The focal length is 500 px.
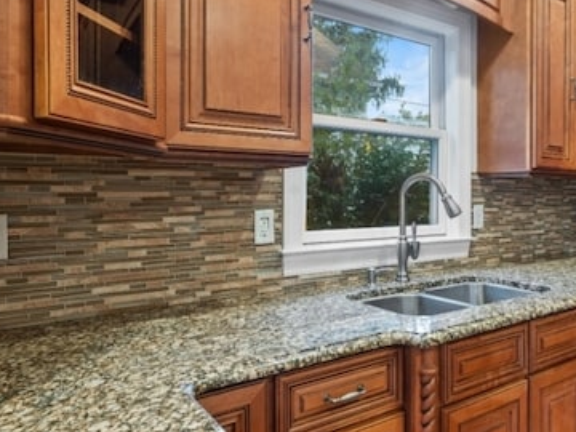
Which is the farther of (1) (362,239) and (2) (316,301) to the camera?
(1) (362,239)

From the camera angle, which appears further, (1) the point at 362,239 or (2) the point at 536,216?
(2) the point at 536,216

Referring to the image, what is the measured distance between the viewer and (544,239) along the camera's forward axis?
8.36ft

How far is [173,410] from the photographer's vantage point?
898 millimetres

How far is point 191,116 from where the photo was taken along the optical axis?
1.31 metres

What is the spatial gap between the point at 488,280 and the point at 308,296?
79 cm

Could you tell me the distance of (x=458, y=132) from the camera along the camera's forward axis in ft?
7.34

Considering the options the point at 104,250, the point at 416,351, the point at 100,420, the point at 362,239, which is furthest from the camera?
the point at 362,239

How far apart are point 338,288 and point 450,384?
63 centimetres

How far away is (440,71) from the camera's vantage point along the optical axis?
2.26 metres

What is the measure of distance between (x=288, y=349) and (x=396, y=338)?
29 centimetres

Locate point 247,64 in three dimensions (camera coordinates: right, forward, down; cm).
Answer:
(-11, 138, -42)

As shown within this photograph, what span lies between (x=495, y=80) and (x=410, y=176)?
652 mm

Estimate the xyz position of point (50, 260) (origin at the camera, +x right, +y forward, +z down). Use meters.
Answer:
(-0.62, 1.46, 0.11)

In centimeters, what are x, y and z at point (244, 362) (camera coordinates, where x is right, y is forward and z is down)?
(-9, 111, 31)

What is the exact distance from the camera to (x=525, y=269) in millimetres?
2218

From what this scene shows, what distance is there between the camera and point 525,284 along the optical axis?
1880 millimetres

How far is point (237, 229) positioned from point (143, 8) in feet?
2.54

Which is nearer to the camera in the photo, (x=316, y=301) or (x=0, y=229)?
(x=0, y=229)

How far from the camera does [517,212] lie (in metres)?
2.44

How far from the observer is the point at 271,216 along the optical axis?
5.83 ft

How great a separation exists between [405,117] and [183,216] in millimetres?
1112

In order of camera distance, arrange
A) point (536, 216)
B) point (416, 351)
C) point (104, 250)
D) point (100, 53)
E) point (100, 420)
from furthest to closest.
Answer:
point (536, 216) → point (104, 250) → point (416, 351) → point (100, 53) → point (100, 420)
